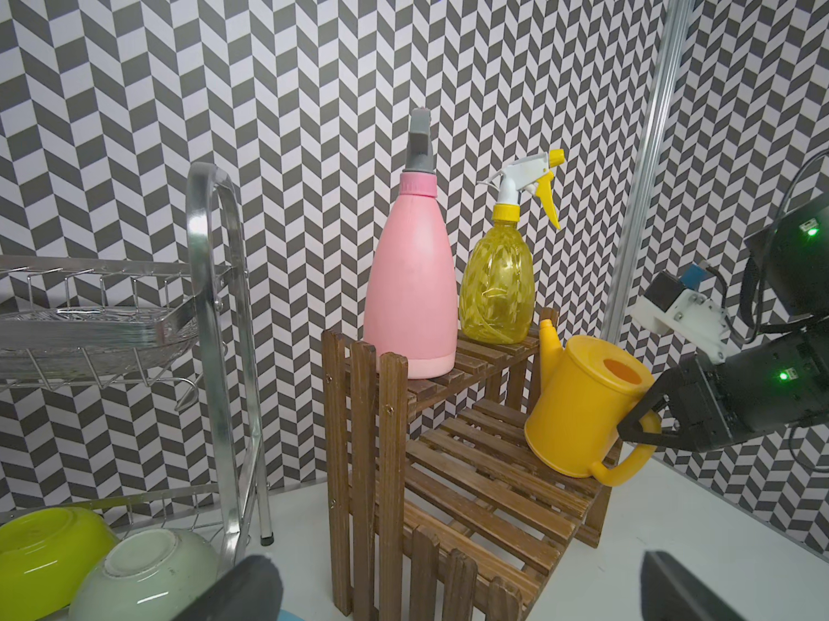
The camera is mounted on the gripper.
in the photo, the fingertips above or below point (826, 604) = Above
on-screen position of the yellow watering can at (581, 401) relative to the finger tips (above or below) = Above
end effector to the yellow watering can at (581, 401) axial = 23.8 cm
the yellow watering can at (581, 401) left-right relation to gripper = Right
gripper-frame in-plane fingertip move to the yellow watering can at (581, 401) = Right by 15.4 cm / down by 11.9 cm
